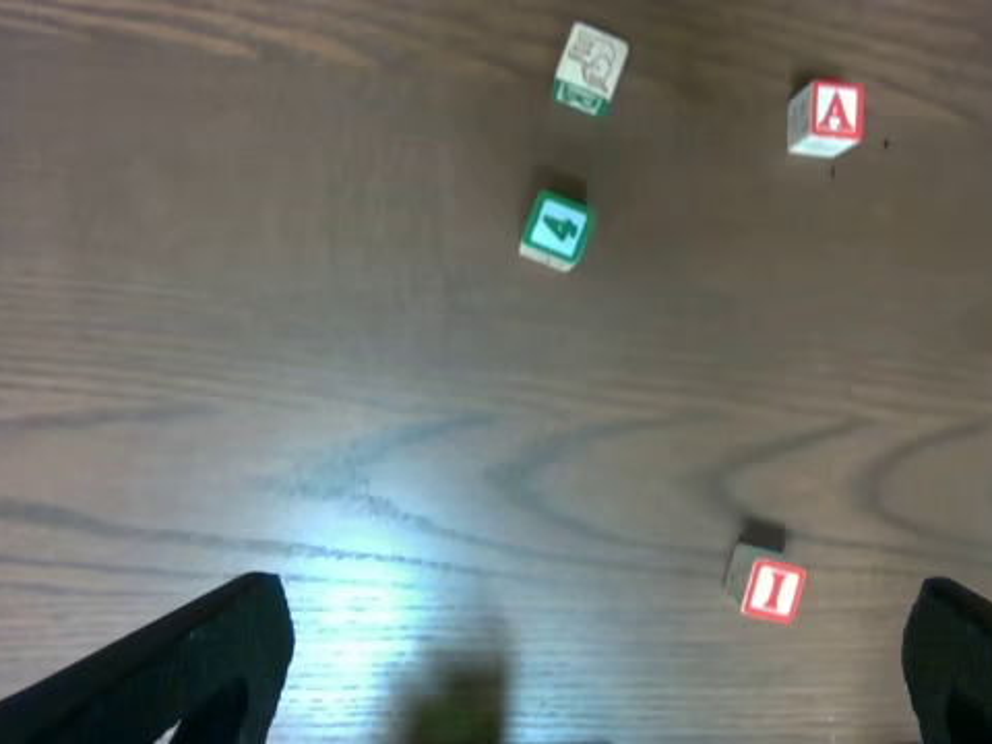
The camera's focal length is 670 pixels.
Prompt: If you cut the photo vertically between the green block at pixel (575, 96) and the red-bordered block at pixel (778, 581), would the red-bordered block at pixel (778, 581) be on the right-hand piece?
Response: yes

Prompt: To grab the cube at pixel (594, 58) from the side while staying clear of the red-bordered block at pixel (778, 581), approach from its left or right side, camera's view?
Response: left

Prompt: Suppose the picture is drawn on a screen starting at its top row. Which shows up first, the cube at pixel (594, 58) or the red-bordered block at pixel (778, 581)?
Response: the cube

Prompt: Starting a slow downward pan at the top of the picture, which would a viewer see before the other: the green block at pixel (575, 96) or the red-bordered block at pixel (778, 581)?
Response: the green block

